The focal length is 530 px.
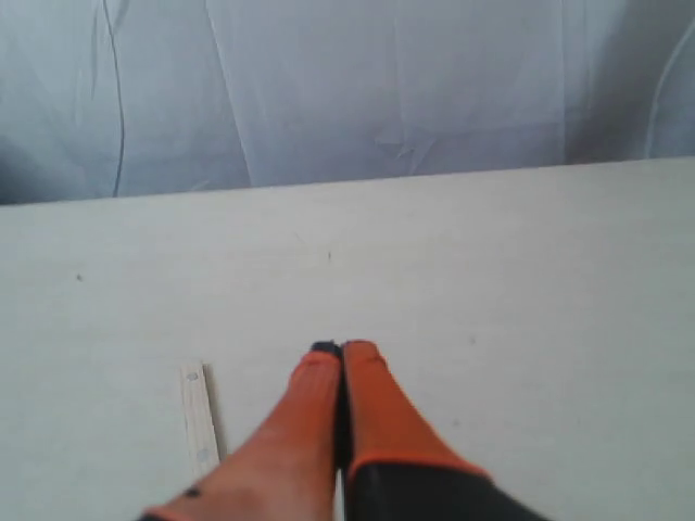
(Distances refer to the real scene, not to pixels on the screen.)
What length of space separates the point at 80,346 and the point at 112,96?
0.44 metres

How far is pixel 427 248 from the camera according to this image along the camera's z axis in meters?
0.55

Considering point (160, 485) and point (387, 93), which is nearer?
point (160, 485)

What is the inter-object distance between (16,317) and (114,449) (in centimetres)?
23.3

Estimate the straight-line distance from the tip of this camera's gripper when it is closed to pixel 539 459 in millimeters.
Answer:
260

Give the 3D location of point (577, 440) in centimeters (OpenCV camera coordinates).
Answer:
(14.3, 12.5, 33.6)

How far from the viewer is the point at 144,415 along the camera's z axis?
397 mm

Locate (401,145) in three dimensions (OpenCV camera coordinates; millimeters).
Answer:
(80, -135, 779)

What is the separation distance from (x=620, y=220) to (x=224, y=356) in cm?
41.4

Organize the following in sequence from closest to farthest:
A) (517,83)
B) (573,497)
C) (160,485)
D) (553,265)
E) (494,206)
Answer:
(573,497) → (160,485) → (553,265) → (494,206) → (517,83)

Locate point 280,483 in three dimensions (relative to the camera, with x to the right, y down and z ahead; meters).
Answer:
(-0.008, 0.030, 0.066)

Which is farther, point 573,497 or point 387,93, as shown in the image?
point 387,93

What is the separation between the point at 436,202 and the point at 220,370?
33.0 centimetres

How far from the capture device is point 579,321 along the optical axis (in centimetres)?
42.8

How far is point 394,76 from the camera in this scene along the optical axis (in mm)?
728

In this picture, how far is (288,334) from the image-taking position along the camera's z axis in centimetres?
45.5

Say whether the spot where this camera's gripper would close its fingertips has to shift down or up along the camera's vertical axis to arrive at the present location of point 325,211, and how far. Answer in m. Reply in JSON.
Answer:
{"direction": "up", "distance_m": 0.065}

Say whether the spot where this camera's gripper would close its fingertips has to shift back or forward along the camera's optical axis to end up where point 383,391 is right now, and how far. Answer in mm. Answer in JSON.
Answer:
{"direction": "back", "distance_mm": 27}

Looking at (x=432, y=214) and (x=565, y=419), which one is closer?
(x=565, y=419)

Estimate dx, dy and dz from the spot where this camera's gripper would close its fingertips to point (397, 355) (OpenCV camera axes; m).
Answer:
(0.041, 0.060, 0.299)

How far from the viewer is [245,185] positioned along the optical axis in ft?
2.73

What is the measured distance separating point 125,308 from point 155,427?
0.546ft

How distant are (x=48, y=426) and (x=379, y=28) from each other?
0.57m

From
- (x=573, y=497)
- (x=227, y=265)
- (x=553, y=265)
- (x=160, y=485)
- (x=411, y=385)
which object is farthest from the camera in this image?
(x=227, y=265)

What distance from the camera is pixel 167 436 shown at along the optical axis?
377 millimetres

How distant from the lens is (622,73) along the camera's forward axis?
2.306 feet

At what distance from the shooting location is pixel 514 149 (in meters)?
0.77
